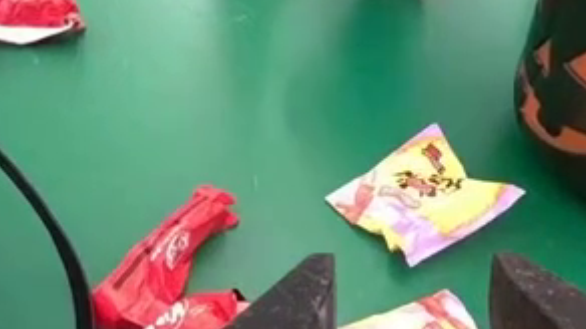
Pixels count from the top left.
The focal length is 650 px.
How far does the surface at (167, 137) lie from the point of view of this shot in mm? No need to be exact. Answer: About 371 mm.
How far does the surface at (442, 207) lie from the point of view of this shot in mm? No need to be exact. Answer: About 325 mm.
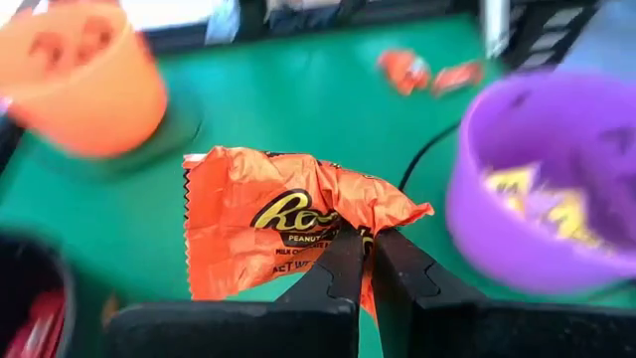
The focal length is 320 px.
How far does the surface at (454, 232) lie from the point of view of this shot in mm? No need to be exact. Answer: About 308 mm.
How far does the surface at (172, 55) lie from the point of view of this shot in mm? No need to be exact. Answer: About 542 mm.
